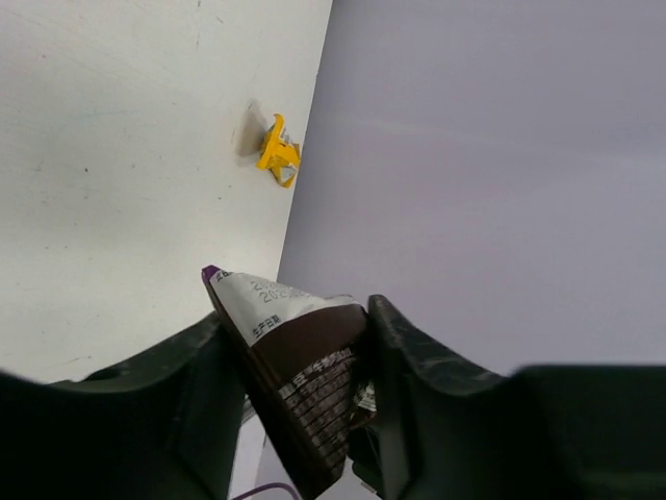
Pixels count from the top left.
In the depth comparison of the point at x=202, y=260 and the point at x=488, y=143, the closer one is the point at x=202, y=260.
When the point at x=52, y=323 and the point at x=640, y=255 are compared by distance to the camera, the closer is the point at x=52, y=323.
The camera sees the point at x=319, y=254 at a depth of 67.5 cm.
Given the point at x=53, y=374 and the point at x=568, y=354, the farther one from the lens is the point at x=568, y=354.
